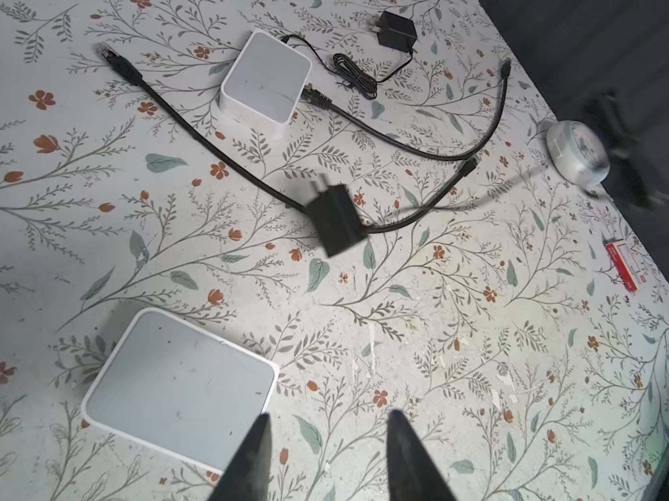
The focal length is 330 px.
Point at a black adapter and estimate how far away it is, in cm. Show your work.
Pixel: (398, 31)
Edge pixels: (375, 25), (416, 39)
Size in the image = √((416 − 375)² + (39 − 25)²) = 43 px
Physical size ≈ 6.1 cm
Distance = focal length × physical size / size in the image = 330 × 6.1 / 43 = 46.8 cm
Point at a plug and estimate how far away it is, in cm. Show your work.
Pixel: (340, 237)
Edge pixels: (312, 222), (353, 203)
Size in the image = √((353 − 312)² + (222 − 203)²) = 45 px
Physical size ≈ 4.0 cm
Distance = focal length × physical size / size in the image = 330 × 4.0 / 45 = 29.3 cm
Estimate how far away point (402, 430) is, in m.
0.08
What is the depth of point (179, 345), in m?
0.22
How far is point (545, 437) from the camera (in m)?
0.33
